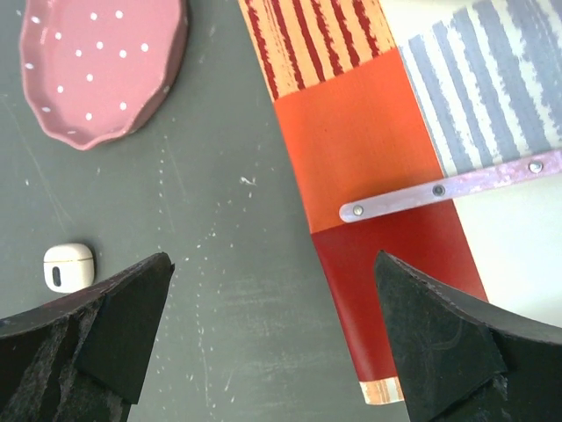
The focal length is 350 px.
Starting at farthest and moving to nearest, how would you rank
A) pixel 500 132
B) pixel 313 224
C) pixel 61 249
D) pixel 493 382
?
pixel 61 249 → pixel 313 224 → pixel 500 132 → pixel 493 382

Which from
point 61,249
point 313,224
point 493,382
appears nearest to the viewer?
point 493,382

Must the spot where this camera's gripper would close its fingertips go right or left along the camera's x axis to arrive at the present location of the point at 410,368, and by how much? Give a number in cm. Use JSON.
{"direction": "right", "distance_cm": 4.6}

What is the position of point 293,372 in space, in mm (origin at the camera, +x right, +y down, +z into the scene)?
(9, 110, 237)

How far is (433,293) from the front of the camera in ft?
0.32

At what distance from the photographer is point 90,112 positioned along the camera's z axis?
0.31 m

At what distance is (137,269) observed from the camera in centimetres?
11.7

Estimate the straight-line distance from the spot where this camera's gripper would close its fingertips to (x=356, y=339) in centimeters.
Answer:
9.1

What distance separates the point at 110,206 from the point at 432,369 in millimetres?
299

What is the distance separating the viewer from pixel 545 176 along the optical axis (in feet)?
0.57

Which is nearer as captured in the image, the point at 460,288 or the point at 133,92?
the point at 460,288

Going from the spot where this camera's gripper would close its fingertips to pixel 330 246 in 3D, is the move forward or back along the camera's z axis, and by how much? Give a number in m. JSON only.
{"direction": "forward", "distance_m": 0.070}

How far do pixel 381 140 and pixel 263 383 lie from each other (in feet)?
0.61

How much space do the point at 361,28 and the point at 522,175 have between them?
0.13 meters

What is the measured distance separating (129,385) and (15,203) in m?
0.37

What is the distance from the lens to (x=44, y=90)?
0.33 meters

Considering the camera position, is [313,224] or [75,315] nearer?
[75,315]

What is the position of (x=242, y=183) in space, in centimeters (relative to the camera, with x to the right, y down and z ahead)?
(-2.8, -2.2, 25.4)

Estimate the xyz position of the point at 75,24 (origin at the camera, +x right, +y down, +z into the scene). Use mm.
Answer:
(-192, -177, 318)

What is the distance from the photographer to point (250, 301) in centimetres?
25.1

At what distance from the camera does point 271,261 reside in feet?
0.80

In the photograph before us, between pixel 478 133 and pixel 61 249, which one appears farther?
pixel 61 249

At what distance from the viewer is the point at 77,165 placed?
33.3cm

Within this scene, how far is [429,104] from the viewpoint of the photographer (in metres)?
0.20

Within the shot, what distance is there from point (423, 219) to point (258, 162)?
11.8cm

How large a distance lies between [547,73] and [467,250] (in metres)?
0.10

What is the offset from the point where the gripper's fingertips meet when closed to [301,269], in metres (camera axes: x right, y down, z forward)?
(0.018, 0.018, 0.086)
